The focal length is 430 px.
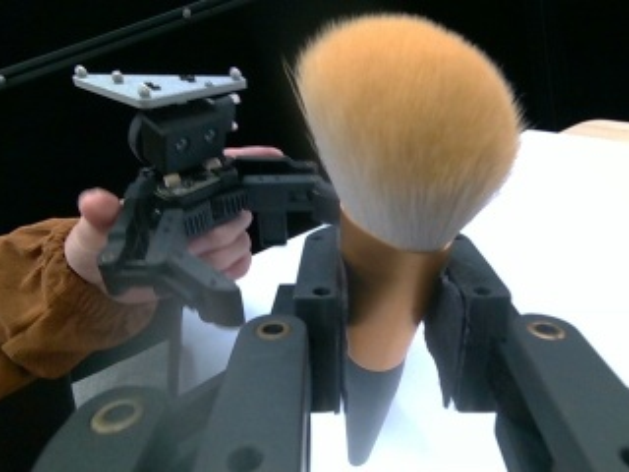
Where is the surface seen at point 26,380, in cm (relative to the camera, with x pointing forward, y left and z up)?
(35.2, 22.6, -11.4)

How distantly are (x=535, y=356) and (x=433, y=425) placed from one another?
0.653ft

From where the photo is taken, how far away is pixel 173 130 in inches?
9.34

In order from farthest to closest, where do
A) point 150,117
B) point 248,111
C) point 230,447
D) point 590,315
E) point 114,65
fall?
point 248,111
point 114,65
point 590,315
point 150,117
point 230,447

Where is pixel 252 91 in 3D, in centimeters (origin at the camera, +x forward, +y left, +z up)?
(114.7, 16.1, 38.4)

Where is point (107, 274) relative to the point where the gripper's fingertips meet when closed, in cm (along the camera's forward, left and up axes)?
(8.7, 11.0, -1.1)

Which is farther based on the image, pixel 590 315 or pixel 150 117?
pixel 590 315

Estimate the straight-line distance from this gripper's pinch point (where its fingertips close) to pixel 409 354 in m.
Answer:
0.199

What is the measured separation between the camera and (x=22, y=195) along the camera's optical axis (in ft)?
3.460

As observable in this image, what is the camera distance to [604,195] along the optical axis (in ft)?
1.199

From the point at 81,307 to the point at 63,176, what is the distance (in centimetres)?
89.3

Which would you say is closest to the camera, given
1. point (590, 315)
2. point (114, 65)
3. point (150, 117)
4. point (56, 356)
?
point (150, 117)

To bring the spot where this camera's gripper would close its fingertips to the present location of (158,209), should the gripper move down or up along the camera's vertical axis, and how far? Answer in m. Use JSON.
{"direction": "up", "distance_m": 0.021}

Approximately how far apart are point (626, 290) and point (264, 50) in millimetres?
1062

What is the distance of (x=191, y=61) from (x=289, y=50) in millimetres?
258

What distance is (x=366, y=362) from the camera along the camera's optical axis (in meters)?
0.111

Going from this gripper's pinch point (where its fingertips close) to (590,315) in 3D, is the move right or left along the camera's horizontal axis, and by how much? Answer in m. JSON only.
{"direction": "right", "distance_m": 0.159}

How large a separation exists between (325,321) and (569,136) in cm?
54.5

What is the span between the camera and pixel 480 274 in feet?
0.267

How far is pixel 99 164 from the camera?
3.552 ft

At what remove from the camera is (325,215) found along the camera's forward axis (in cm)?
26.4

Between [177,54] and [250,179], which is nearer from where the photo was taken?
[250,179]

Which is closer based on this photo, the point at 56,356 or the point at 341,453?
the point at 341,453

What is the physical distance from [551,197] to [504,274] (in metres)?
0.125

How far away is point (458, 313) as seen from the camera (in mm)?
76

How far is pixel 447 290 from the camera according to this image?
82mm

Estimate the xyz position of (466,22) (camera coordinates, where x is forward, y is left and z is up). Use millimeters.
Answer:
(1263, -466, 651)
